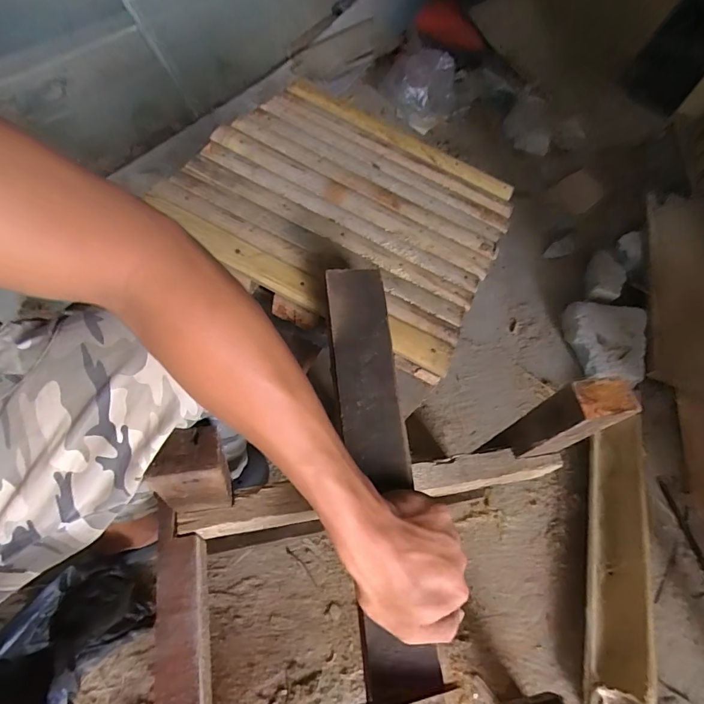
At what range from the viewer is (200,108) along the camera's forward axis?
1.129 metres

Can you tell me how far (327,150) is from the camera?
571 mm

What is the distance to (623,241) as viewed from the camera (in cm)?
118.5

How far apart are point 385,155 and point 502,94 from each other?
1.460 meters

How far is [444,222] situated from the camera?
1.856 feet

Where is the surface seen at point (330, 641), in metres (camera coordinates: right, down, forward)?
(-0.032, 0.435, 0.636)

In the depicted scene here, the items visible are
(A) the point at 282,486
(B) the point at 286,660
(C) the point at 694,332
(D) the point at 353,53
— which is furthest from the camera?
(D) the point at 353,53

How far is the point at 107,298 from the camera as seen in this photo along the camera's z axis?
0.772 feet

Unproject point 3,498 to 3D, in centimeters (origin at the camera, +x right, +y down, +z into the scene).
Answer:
(-25.5, 10.7, 31.0)

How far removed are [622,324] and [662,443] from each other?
0.920 feet

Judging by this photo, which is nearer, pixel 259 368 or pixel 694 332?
pixel 259 368

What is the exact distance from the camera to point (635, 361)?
3.081ft

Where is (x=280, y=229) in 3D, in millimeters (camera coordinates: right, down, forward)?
(-82, -140, 483)

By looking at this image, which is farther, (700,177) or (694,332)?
(700,177)

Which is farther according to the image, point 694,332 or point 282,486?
point 694,332

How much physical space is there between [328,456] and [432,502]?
0.116m

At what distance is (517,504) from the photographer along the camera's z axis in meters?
0.789

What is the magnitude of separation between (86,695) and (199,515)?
0.366 meters

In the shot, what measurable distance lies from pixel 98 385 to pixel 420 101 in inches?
56.24

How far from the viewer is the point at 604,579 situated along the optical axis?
2.388 feet

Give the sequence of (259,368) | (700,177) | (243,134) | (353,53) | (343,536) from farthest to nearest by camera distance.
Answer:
(353,53), (700,177), (243,134), (343,536), (259,368)

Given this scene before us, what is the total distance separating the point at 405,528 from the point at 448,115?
147.6 centimetres

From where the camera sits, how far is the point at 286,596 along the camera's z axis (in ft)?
2.150
